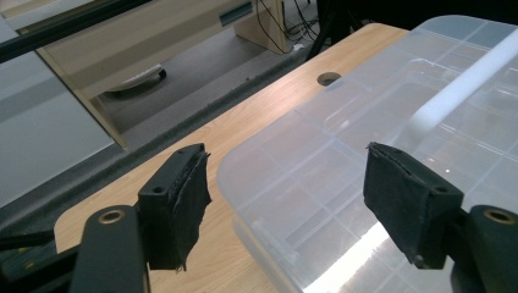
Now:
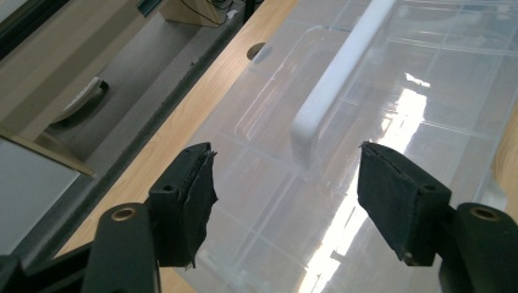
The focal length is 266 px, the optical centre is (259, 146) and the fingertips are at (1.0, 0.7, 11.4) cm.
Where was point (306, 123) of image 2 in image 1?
[427, 119]
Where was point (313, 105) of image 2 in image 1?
[437, 106]
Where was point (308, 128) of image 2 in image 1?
[428, 123]
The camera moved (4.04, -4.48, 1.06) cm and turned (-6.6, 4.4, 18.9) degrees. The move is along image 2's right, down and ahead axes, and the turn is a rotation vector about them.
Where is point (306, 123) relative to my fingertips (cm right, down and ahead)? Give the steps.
Same point in image 1: (427, 119)
Lens distortion: small
With the camera's turn undone = (427, 119) rotated by (6.6, -4.4, -18.9) degrees = (382, 40)
Parallax in y = 40 − 123 = -83 px
Pixels from centre = 40 − 146 = -106 px
Depth = (focal length × move down − pixels from centre × move ahead) / parallax = (266 × (-4.48) − (-106) × 1.06) / (-83) = (-1191.68 − (-112.36)) / (-83) = -1079.32 / (-83) = 13.0 cm
Right of the camera = (x − centre x) × depth / focal length = (306 − 259) × 13.0 / 266 = 2.3 cm
Down from the camera = (y − centre y) × depth / focal length = (123 − 146) × 13.0 / 266 = -1.1 cm
From the fingertips = (right, down, depth) − fingertips = (2.3, -1.1, 13.0) − (1.0, 0.7, 11.4) = (1.3, -1.8, 1.6) cm
Between the fingers? no
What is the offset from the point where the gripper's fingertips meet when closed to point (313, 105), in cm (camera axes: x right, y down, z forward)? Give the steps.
Same point in image 1: (437, 106)
Lens distortion: small
With the camera's turn undone = (437, 106) rotated by (6.6, -4.4, -18.9) degrees = (388, 25)
Parallax in y = 25 − 105 = -80 px
Pixels from centre = 25 − 146 = -121 px
Depth = (focal length × move down − pixels from centre × move ahead) / parallax = (266 × (-4.48) − (-121) × 1.06) / (-80) = (-1191.68 − (-128.26)) / (-80) = -1063.42 / (-80) = 13.3 cm
Right of the camera = (x − centre x) × depth / focal length = (313 − 259) × 13.3 / 266 = 2.7 cm
Down from the camera = (y − centre y) × depth / focal length = (105 − 146) × 13.3 / 266 = -2.1 cm
From the fingertips = (right, down, depth) − fingertips = (2.7, -2.1, 13.3) − (1.0, 0.7, 11.4) = (1.7, -2.8, 1.9) cm
Between the fingers? no
